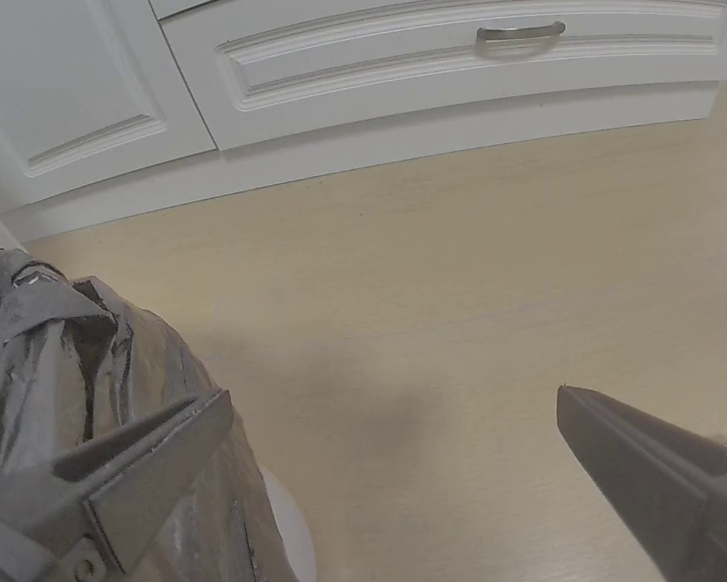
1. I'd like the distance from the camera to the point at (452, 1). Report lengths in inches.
About 11.3 inches
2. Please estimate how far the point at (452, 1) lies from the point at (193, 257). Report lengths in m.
About 0.443 meters
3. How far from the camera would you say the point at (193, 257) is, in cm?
About 44.9 centimeters
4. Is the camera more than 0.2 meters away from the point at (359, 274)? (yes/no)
Yes
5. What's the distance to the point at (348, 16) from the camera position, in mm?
About 301 millimeters
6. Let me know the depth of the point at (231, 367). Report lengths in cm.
About 34.9 centimeters
